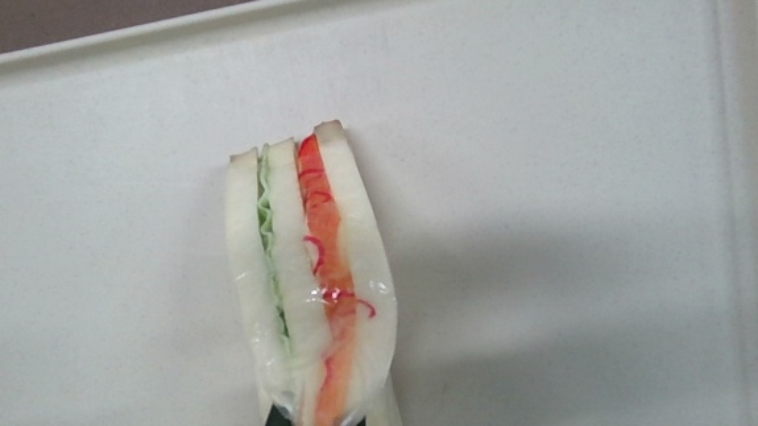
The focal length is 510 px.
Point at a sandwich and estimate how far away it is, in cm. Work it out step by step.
Pixel: (307, 293)
Edges: (245, 334), (396, 300)
Size in pixels = sqrt((396 - 245)^2 + (334 - 300)^2) = 155 px
True size: about 4.4 cm
Depth = focal length * true size / size in pixels = 510 * 4.4 / 155 = 14.5 cm
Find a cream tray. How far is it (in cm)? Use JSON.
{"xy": [567, 193], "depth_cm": 21.6}
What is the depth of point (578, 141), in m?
0.21
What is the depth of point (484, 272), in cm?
22.1
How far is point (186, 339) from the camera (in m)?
0.23
